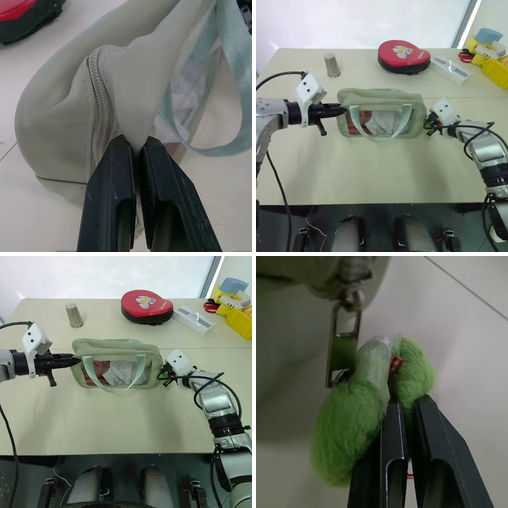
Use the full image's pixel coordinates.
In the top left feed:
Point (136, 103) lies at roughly 8.4 centimetres from the camera.
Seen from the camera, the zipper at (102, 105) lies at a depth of 10.1 centimetres.
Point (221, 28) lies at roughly 17.5 centimetres from the camera.
